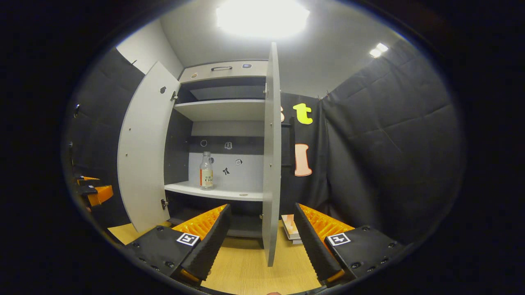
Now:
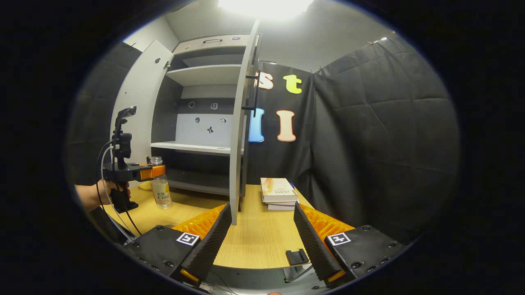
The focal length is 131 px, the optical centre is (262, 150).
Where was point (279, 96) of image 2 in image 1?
[292, 128]
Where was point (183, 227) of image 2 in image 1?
on the gripper
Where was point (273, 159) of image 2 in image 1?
[291, 194]
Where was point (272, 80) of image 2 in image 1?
[283, 111]
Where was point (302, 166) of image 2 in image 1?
[320, 198]
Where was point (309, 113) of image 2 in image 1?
[322, 144]
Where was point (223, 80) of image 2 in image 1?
[236, 115]
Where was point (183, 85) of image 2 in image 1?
[192, 120]
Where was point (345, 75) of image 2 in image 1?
[354, 100]
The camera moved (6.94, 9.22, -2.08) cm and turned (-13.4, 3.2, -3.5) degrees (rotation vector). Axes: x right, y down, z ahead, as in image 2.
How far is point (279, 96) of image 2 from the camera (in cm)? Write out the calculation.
In image 1: (292, 128)
Lens distortion: too large to triangulate
Depth by eye ≈ 106.9 cm
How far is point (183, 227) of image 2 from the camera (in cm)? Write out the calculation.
In image 1: it moves with the camera, so can't triangulate
Depth by eye ≈ 8.1 cm
